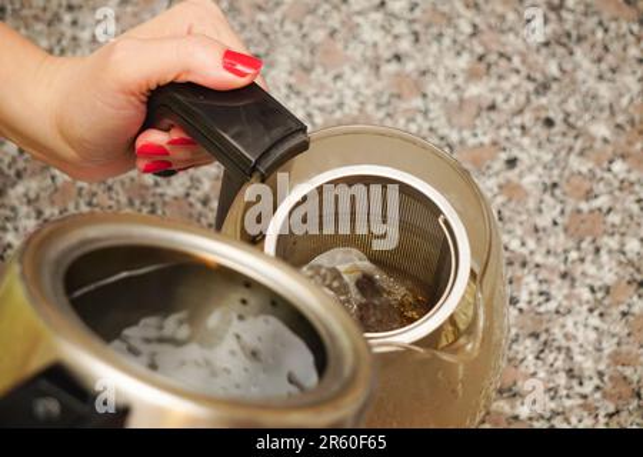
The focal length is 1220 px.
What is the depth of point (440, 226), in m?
0.453
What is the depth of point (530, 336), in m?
0.591
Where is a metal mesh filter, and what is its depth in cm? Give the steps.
Pixel: (400, 260)
Edge pixels: (276, 216), (456, 252)
Apparent size = √((456 - 276)² + (252 - 216)²) = 184 px
Actual size ≈ 7.0 cm
Depth = focal length · actual size / apparent size = 1220 · 7.0 / 184 = 46.4 cm
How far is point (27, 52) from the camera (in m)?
0.580
